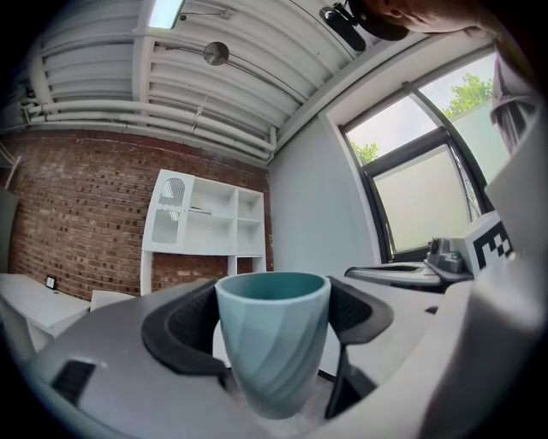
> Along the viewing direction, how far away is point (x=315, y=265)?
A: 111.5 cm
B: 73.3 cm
A
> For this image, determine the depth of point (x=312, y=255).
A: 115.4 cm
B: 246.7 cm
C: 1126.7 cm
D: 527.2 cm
A
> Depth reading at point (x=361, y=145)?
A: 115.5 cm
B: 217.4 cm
A
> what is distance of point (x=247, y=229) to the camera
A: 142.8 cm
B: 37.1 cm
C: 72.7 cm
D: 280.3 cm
A
